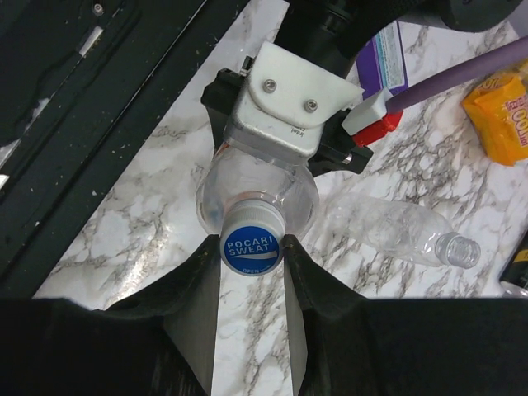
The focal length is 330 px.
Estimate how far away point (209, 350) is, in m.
0.102
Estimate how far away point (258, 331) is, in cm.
46.0
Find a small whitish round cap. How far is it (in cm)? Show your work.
Pixel: (252, 235)
Edges: (252, 200), (252, 275)
Span in the image = 275 - 200 = 75 px
Physical span ≈ 3.4 cm
Depth = focal length * physical span / span in the image = 330 * 3.4 / 75 = 15.0 cm
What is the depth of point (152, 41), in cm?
36.3
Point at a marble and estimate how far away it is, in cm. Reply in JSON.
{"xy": [431, 164], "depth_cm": 53.0}
